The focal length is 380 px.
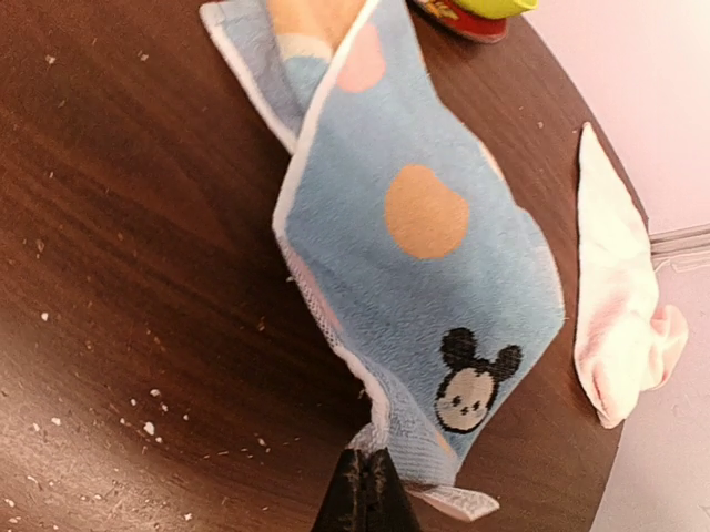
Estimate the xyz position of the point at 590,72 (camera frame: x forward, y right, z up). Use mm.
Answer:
(377, 295, 244)

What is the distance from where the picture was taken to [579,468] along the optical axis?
0.961 ft

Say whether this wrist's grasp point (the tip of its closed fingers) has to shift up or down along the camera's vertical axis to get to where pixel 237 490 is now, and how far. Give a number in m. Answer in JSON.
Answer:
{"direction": "down", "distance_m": 0.046}

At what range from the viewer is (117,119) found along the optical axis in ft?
0.436

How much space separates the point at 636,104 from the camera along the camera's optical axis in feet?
1.222

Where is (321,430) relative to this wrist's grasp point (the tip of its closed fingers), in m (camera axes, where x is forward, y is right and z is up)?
(0.073, -0.020, -0.024)

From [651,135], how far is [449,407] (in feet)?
1.584

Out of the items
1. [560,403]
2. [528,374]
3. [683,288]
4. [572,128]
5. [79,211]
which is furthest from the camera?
[683,288]

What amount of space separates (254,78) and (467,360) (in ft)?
0.584

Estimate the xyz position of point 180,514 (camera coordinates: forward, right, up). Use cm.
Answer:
(12.4, -7.8, -10.8)

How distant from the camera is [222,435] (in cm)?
14.1

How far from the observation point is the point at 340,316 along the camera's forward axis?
0.170m

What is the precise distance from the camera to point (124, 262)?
0.131m

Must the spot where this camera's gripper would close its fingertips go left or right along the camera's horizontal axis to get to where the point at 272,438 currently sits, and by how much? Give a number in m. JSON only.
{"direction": "left", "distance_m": 0.041}

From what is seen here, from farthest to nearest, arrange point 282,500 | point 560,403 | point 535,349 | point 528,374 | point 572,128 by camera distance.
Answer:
point 572,128 → point 560,403 → point 528,374 → point 535,349 → point 282,500

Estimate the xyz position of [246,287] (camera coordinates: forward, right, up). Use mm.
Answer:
(157, -49, -10)

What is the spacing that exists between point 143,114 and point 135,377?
11.3 centimetres

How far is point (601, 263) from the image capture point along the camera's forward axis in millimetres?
331

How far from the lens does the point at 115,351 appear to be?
0.124 metres

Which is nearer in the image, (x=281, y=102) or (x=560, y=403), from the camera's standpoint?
(x=281, y=102)

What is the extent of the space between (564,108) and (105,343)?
46.0 cm

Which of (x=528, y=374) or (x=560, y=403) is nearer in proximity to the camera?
(x=528, y=374)

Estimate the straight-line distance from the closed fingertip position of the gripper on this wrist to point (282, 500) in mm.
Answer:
89

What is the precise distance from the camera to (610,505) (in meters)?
0.351

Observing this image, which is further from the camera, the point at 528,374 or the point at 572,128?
the point at 572,128

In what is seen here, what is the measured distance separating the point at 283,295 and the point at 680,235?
651mm

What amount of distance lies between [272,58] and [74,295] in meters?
0.145
